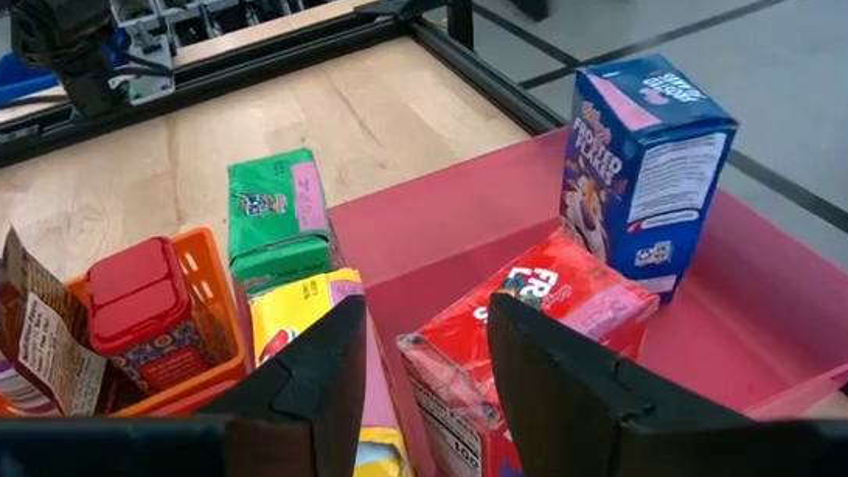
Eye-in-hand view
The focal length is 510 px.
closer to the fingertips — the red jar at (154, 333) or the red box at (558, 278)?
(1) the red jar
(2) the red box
(2) the red box

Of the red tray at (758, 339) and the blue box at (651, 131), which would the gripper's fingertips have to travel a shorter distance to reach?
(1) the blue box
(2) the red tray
(1) the blue box

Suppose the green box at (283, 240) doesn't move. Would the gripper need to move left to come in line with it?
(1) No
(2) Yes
(2) Yes

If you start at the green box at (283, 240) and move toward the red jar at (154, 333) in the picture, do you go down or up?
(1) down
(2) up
(1) down

